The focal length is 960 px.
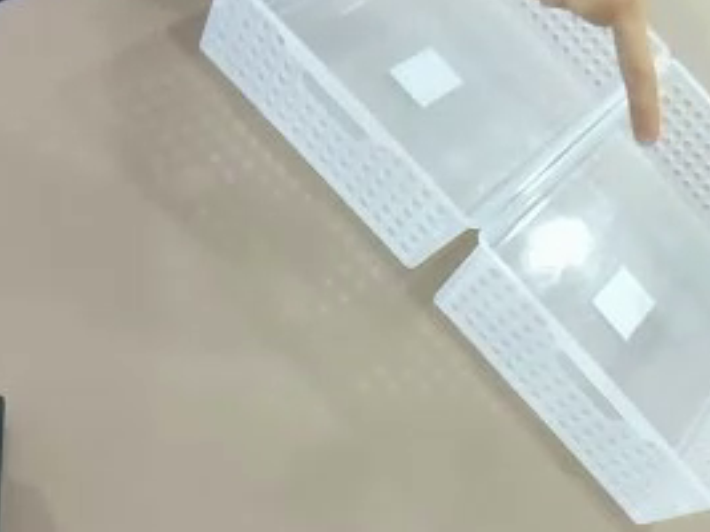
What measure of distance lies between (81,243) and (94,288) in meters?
0.027

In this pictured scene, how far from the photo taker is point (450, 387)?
55.3cm

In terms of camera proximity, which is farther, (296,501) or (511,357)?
(511,357)

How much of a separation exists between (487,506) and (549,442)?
0.065 meters

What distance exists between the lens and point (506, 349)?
21.69 inches

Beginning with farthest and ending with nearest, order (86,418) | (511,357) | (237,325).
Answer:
(511,357)
(237,325)
(86,418)

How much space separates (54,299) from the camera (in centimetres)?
47.2

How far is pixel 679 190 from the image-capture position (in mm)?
729

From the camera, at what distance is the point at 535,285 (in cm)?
61.8

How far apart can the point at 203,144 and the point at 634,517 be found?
343mm

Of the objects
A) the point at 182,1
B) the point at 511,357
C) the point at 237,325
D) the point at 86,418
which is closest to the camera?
the point at 86,418

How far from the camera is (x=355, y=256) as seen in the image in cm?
56.5

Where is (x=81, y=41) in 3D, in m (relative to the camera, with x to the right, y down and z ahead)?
(-0.163, -0.136, 0.552)

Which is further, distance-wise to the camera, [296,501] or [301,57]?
[301,57]

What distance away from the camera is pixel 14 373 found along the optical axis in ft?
1.458

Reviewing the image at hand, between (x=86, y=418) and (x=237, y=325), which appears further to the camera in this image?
(x=237, y=325)

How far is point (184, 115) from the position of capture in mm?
559

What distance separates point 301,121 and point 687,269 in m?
0.321

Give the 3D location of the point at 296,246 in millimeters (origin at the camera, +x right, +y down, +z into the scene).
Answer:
(-33, -12, 552)

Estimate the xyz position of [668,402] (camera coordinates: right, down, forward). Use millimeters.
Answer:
(212, 90, 623)

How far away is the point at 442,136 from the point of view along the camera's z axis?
0.644 metres

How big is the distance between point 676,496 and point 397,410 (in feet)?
0.554
